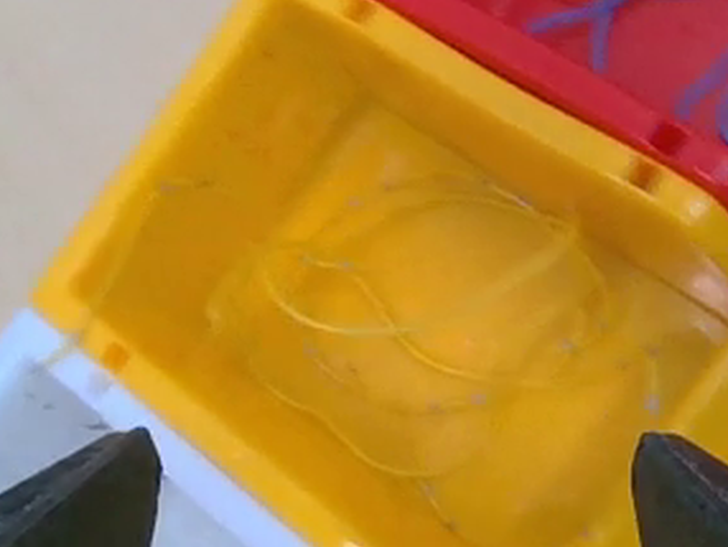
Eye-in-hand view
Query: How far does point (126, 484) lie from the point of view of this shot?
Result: It's about 136 mm away.
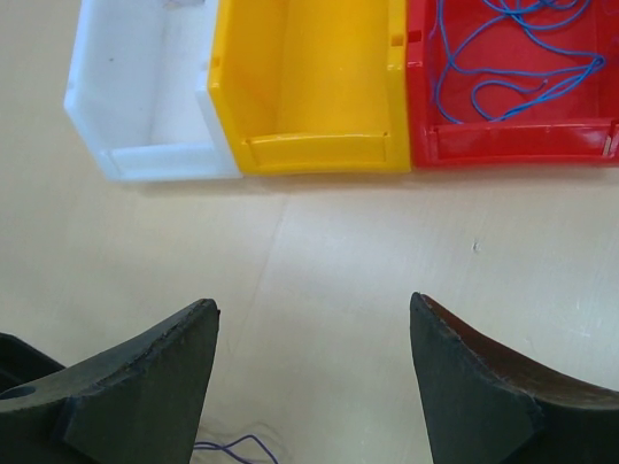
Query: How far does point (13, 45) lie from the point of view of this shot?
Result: It's about 488 mm away.
